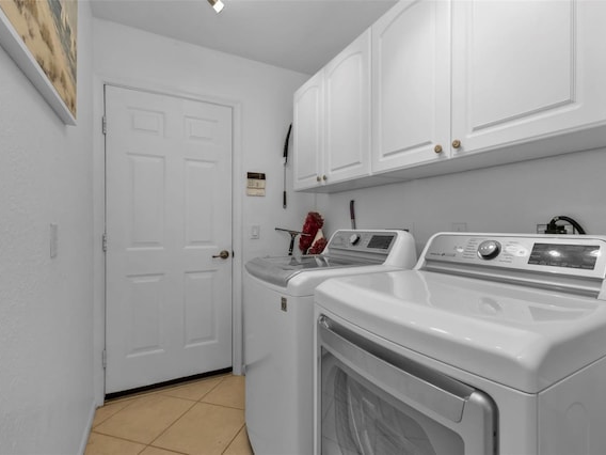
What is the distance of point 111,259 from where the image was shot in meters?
2.17

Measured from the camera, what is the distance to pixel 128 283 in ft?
7.29

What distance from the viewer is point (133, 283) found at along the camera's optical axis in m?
2.24

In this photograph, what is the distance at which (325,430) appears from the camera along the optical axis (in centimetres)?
103

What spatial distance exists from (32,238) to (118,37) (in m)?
1.90

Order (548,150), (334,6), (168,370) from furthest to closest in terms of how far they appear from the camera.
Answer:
(168,370) > (334,6) > (548,150)

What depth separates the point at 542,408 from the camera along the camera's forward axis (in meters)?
0.48

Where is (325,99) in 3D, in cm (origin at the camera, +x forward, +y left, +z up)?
(197, -14, 79)

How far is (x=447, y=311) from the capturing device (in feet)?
2.17

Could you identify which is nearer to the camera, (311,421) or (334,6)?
(311,421)

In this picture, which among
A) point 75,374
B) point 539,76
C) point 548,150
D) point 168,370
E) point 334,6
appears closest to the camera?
point 539,76

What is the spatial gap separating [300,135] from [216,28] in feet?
3.03

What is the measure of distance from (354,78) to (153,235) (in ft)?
5.59

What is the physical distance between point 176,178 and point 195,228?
1.27 feet

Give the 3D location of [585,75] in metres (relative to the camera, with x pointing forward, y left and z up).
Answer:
(0.83, -0.75, 0.40)

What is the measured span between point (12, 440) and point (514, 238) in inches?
57.3

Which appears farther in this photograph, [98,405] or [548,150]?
[98,405]

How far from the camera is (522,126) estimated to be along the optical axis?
3.23 feet

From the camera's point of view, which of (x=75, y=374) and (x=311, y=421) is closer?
(x=311, y=421)

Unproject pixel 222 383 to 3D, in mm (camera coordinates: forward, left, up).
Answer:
(2360, 595, -1154)

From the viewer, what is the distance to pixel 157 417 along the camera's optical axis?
1962 millimetres

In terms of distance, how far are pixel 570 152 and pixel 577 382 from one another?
0.93 m

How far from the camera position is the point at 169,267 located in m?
2.33
